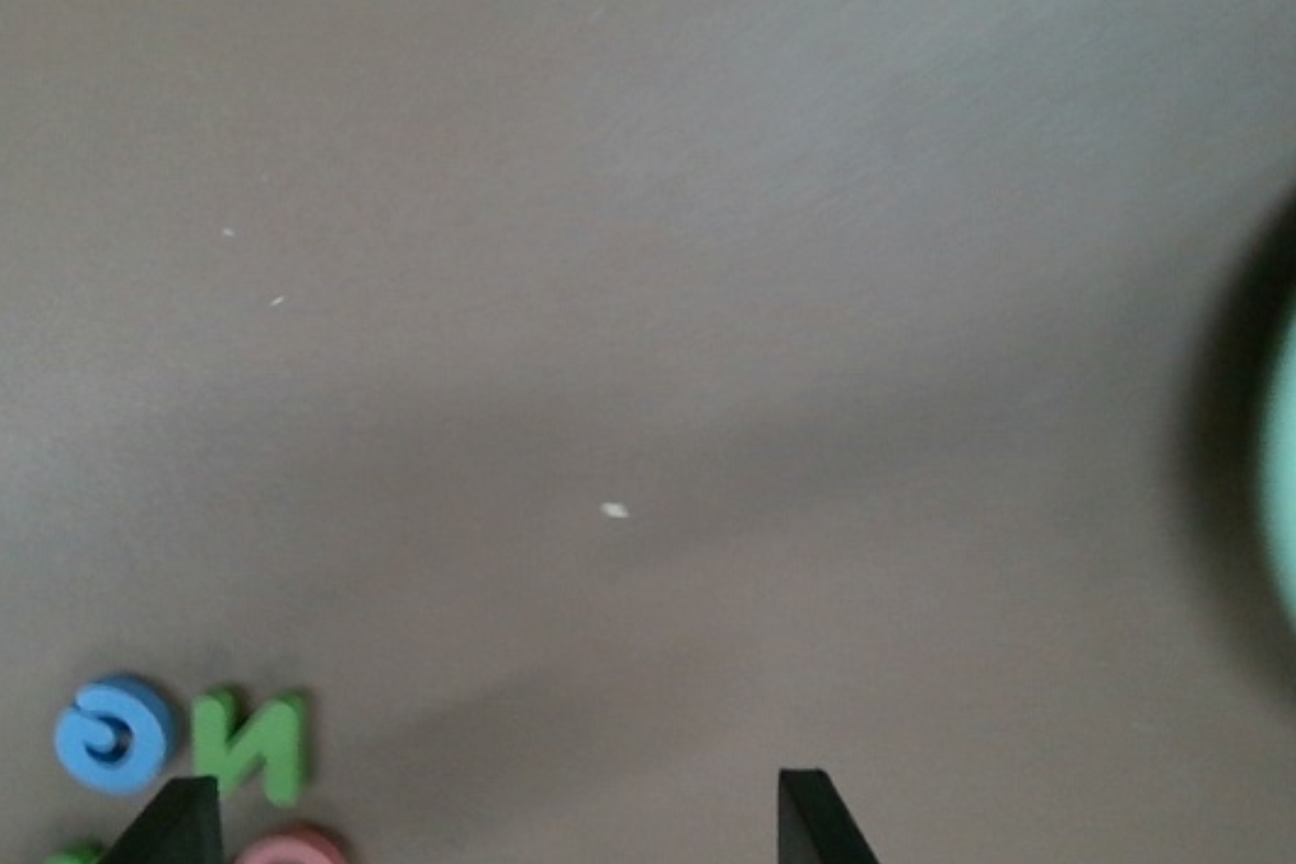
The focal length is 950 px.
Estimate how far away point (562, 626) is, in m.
0.267
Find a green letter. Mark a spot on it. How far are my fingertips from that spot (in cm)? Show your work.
Where the fingertips would meet: pixel (500, 789), depth ≈ 16.4 cm
Green letter: pixel (228, 752), depth ≈ 26.7 cm
Ahead = object depth - fingertip depth = 26.7 - 16.4 = 10.3 cm
Right of the fingertips ≈ -8.4 cm
Down from the fingertips ≈ 2.7 cm
Total distance = √(ahead² + right² + down²) = √(10.3² + (-8.4)² + 2.7²) = 13.6 cm
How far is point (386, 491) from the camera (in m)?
0.262
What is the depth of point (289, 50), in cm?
24.4
